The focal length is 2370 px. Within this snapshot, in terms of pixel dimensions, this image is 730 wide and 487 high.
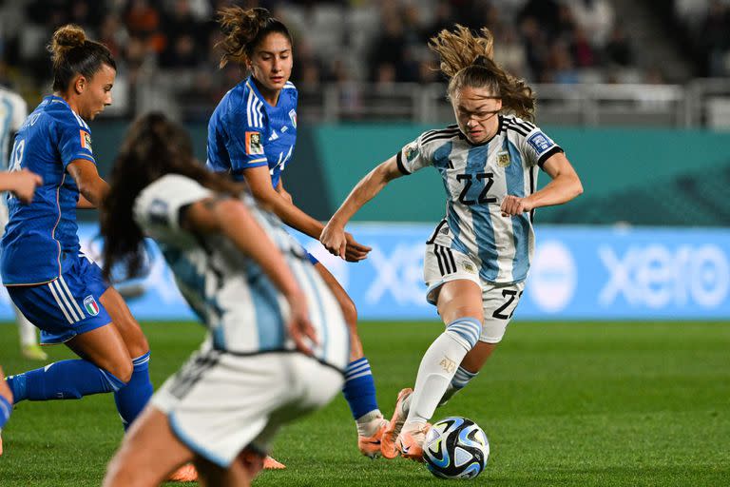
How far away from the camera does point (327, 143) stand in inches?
1358

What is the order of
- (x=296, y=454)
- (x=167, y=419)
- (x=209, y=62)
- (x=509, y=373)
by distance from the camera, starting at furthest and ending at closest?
(x=209, y=62), (x=509, y=373), (x=296, y=454), (x=167, y=419)

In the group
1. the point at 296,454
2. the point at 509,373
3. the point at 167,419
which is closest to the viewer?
the point at 167,419

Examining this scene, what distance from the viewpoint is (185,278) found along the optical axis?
7.28 metres

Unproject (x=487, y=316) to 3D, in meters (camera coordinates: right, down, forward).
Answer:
(0.65, 0.39, 12.65)

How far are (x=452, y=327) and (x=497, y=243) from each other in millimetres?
905

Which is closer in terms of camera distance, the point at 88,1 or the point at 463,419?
the point at 463,419

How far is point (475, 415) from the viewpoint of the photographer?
16141 mm

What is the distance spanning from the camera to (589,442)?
13.7 metres

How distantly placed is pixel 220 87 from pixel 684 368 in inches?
505

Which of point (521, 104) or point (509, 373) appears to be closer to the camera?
point (521, 104)

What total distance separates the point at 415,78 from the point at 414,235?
6457 millimetres

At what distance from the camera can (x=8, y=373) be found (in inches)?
748

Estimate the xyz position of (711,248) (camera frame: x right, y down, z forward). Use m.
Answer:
(4.63, 0.07, 31.64)

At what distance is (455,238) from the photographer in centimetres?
1269

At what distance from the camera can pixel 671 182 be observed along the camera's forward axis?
36531 mm

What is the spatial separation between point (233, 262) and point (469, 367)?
5869mm

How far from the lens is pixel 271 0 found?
123ft

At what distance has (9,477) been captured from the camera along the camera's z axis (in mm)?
11312

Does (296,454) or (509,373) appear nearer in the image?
(296,454)

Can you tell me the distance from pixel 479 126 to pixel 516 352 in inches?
502

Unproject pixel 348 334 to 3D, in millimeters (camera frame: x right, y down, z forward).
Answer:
(-53, 287, 7484)

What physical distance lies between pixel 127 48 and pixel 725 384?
54.5 feet
